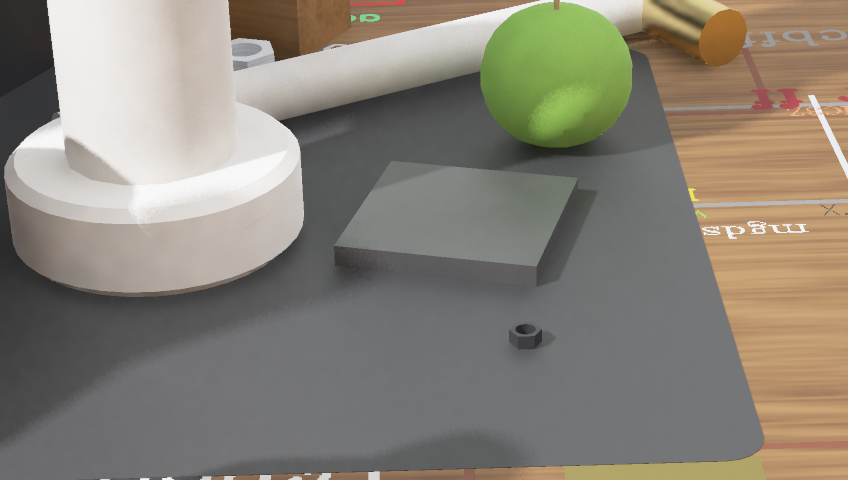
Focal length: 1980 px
<question>What's the range from the camera to the nut near [525, 335]?</question>
<answer>66.3cm.</answer>
<question>Is the distance from the camera to pixel [282, 113] smaller than the distance from the camera to pixel [221, 23]?</question>
<answer>No.</answer>
<question>For the log: distance between the tile near [459, 223] and the nut near [525, 335]?</question>
<answer>8.2cm.</answer>
<question>camera to pixel [16, 336] distance pls</question>
<answer>68.2cm.</answer>
<question>distance camera the tile near [459, 223]</question>
<answer>73.2cm.</answer>
<question>How far away from the viewer does pixel [511, 84] sit?</question>
<answer>78.2cm.</answer>
